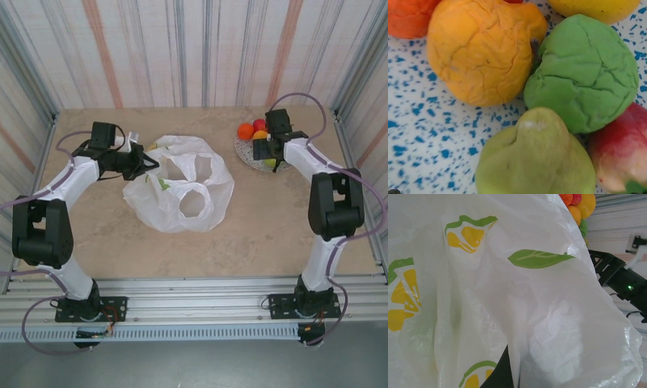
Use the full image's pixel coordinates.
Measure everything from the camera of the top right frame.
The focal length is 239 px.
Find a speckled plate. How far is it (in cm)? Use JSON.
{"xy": [398, 131], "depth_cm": 17.2}
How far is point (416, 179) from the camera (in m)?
0.166
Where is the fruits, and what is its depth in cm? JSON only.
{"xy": [483, 46], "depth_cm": 12.5}
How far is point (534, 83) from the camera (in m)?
0.137
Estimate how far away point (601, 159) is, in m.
0.147
